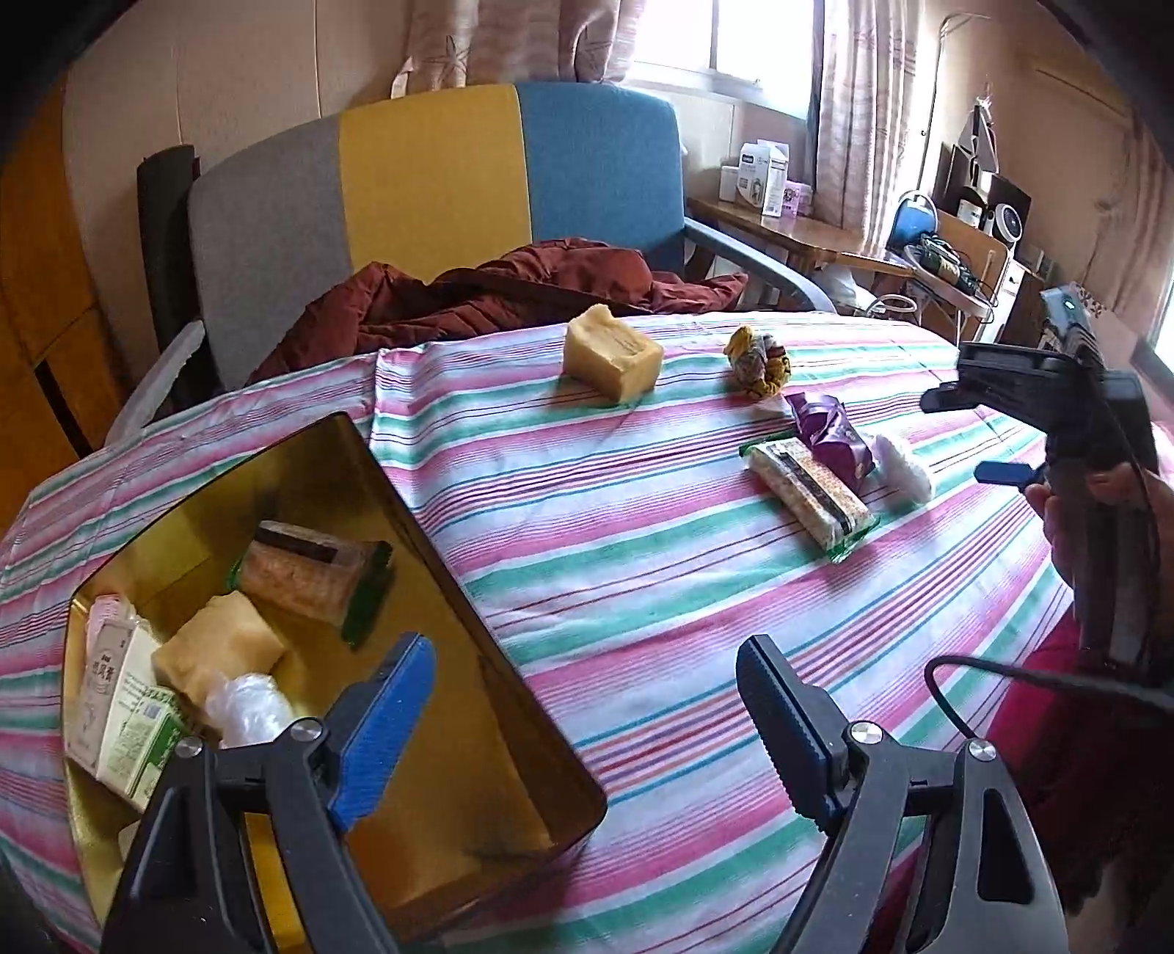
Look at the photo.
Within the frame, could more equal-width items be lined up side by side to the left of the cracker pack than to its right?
yes
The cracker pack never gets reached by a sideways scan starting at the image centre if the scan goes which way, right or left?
left
